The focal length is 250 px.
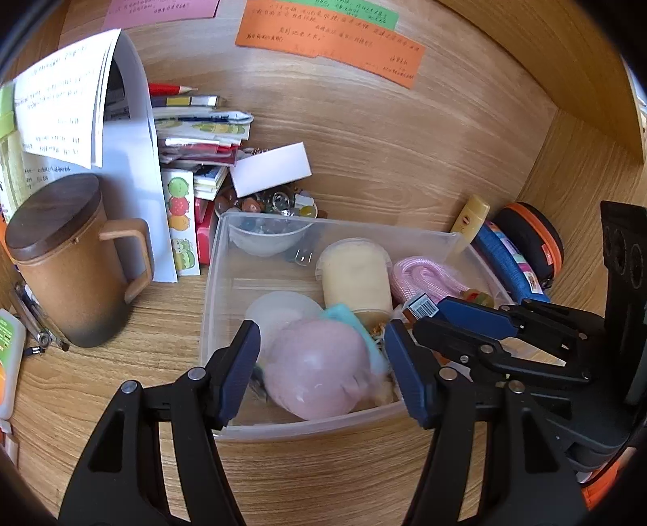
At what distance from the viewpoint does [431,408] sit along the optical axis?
2.45 inches

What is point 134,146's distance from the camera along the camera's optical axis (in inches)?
4.49

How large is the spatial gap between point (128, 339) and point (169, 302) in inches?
2.08

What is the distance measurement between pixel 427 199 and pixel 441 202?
0.031m

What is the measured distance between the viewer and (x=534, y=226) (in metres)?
0.293

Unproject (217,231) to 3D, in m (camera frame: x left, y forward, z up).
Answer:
(0.076, 0.167, 0.022)

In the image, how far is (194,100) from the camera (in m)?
0.164

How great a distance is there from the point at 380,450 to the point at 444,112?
1.238 ft

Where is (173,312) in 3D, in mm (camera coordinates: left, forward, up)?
(131, 185, -44)

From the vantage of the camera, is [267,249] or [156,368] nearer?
[156,368]

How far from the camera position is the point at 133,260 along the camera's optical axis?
0.534 ft

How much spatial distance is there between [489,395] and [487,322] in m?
0.084

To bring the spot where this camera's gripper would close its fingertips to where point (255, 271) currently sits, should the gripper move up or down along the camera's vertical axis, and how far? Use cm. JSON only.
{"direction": "up", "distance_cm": 2.6}

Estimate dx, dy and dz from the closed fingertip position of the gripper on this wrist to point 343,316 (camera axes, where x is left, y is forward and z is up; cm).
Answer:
(-1.4, 3.7, -0.2)

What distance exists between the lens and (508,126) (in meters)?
0.275

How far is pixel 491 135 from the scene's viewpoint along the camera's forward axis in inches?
11.26

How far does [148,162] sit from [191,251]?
9.4cm

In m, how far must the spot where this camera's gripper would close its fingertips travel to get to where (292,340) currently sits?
0.018

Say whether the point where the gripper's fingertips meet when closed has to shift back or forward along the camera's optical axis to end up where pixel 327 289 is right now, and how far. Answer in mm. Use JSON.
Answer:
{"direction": "forward", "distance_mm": 70}

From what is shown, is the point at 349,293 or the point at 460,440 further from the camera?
the point at 349,293

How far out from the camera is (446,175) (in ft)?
1.081

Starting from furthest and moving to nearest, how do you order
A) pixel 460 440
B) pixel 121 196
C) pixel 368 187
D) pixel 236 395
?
pixel 368 187
pixel 121 196
pixel 236 395
pixel 460 440

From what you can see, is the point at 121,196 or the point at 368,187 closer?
the point at 121,196

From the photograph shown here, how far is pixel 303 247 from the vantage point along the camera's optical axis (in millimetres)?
232

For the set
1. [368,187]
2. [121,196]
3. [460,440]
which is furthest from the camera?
[368,187]

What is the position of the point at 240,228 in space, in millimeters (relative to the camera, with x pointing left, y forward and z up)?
(71, 205, 29)

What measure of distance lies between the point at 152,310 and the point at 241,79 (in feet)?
0.800
